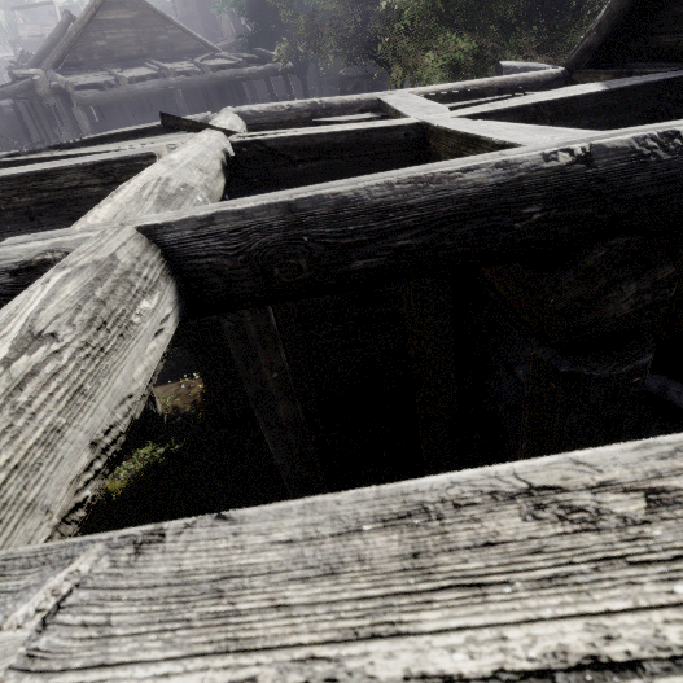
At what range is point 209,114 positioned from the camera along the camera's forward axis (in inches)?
211

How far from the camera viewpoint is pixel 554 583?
0.39 metres

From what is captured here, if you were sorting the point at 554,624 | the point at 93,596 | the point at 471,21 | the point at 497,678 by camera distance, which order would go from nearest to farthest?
the point at 497,678, the point at 554,624, the point at 93,596, the point at 471,21

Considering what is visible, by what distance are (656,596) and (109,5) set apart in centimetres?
2795

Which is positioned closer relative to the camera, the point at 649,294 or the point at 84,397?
the point at 84,397

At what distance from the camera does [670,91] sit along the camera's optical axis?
11.3ft

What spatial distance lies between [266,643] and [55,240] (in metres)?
1.70

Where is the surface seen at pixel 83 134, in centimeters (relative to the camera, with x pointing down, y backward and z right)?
(-907, -1953, -1125)

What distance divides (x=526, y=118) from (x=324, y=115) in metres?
2.68

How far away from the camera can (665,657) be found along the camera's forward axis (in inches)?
12.8

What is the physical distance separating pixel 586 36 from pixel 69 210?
5.76m

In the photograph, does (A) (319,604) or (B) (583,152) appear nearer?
(A) (319,604)

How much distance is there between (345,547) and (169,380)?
34.4 feet

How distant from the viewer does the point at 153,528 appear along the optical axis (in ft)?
1.85

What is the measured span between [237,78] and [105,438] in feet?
86.6

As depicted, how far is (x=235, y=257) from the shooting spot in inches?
62.7

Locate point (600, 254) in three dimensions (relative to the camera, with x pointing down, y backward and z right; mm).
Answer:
(-345, -1608, 1042)

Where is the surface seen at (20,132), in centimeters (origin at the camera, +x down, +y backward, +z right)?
(-1744, -3773, -2686)

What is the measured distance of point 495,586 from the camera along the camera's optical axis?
405mm

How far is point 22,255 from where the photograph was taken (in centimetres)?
163

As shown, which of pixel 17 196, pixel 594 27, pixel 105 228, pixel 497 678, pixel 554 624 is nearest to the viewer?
pixel 497 678

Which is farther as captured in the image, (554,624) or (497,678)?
(554,624)

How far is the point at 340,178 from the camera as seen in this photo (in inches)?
145
